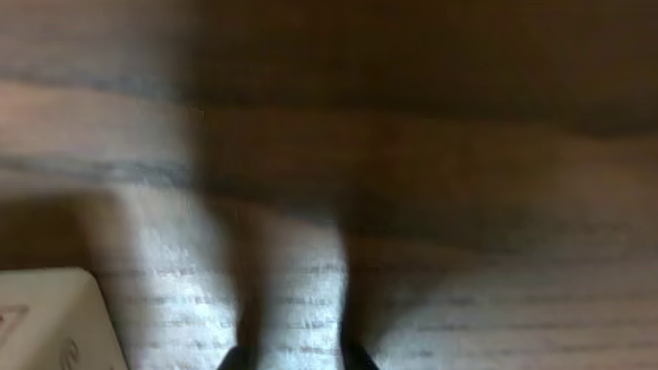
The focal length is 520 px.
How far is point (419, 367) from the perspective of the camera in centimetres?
9.6

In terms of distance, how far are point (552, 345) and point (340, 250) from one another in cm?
4.2

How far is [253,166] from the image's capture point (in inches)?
3.14

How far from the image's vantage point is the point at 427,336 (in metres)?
0.093

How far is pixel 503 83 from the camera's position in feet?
0.245

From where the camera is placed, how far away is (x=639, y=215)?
8.3 cm

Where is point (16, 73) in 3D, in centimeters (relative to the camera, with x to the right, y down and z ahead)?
(-4.7, -1.7, 7.4)

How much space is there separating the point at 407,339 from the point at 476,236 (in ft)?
0.077

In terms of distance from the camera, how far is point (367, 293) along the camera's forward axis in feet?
0.293

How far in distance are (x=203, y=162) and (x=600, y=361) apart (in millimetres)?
78

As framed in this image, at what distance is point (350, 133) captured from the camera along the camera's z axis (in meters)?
0.078

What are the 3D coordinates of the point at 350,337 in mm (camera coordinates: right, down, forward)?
(4, 28, 93)

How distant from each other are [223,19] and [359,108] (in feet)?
0.075

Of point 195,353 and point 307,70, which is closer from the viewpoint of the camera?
point 307,70

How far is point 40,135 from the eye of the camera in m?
0.078

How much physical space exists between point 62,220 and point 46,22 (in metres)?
0.033

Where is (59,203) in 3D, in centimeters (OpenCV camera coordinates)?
(-4.5, 0.3, 8.2)

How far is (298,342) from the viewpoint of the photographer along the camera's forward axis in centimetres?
9.4

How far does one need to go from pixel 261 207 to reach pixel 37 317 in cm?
3.9

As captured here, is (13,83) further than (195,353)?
No
